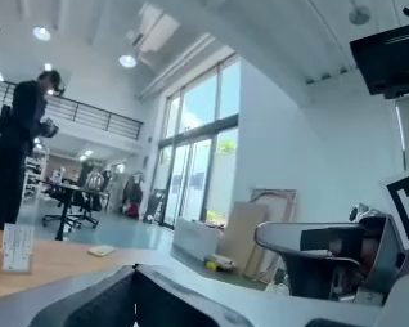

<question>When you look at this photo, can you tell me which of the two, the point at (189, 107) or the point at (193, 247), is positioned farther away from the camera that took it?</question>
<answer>The point at (189, 107).</answer>
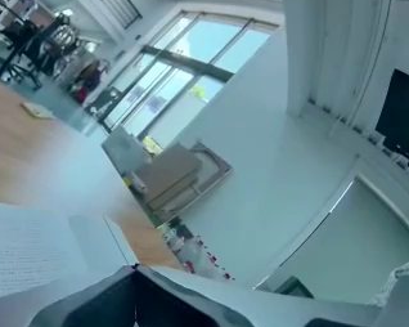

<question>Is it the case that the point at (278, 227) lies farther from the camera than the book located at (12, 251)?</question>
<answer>Yep.</answer>
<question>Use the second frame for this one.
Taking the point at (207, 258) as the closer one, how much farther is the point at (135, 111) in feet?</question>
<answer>Approx. 6.1 ft.</answer>
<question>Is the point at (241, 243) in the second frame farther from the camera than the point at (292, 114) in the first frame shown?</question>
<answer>Nope.</answer>
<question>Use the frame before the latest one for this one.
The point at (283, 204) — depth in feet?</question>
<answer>Approx. 9.0 ft.</answer>
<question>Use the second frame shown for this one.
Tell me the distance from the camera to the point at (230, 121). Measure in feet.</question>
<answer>Approx. 10.4 ft.</answer>
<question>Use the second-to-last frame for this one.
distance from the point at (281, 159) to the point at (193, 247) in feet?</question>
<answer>Approx. 6.1 ft.</answer>
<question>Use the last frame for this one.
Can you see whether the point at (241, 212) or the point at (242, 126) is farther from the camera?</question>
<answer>The point at (242, 126).</answer>
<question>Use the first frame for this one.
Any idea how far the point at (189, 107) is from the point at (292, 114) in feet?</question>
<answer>Approx. 10.2 ft.</answer>
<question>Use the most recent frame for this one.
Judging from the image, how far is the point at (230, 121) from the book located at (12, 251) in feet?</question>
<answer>Approx. 10.5 ft.</answer>
